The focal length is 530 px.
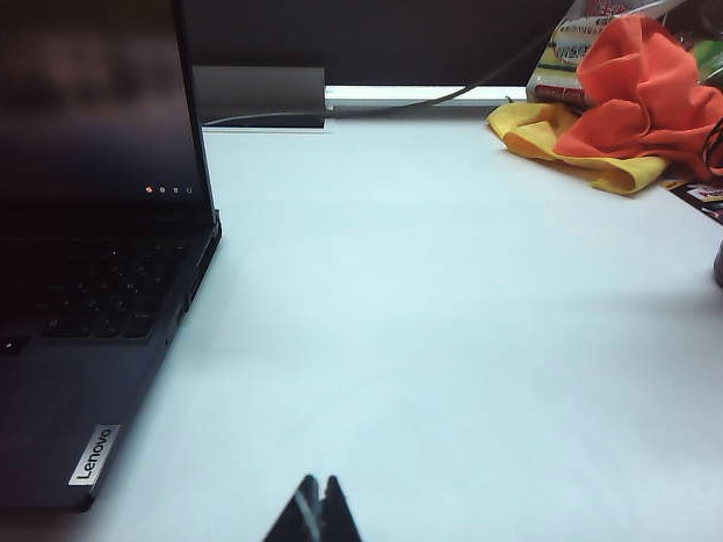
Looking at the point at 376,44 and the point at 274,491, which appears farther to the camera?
the point at 376,44

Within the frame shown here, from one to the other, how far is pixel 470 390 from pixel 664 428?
0.10 meters

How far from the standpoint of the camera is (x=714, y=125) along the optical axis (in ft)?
1.72

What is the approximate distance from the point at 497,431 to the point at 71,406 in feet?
0.69

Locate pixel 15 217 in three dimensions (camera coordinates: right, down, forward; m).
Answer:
(-0.260, -0.040, 0.402)

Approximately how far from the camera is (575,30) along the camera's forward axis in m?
0.63

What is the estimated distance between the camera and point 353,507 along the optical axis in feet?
0.77

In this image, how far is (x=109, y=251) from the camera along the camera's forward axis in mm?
377

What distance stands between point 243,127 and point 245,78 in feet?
0.29

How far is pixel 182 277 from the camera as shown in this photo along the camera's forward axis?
1.147ft

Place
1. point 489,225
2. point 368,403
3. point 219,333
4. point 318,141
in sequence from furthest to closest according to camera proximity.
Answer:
point 318,141
point 489,225
point 219,333
point 368,403

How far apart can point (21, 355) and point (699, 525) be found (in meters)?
0.34

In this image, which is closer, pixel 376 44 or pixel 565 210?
pixel 565 210

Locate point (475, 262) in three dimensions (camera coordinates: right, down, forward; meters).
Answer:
(0.089, -0.006, 0.410)

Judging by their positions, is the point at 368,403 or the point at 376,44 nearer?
the point at 368,403

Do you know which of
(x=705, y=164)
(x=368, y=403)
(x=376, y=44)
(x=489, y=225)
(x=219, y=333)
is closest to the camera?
(x=368, y=403)

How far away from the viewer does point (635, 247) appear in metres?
0.43

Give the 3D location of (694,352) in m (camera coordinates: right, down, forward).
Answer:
(0.205, 0.050, 0.325)

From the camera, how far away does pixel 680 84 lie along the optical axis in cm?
54.4

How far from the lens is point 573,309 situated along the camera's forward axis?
0.36m

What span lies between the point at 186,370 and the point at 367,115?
20.37 inches

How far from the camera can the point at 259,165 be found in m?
0.57

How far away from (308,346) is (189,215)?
15.5 cm
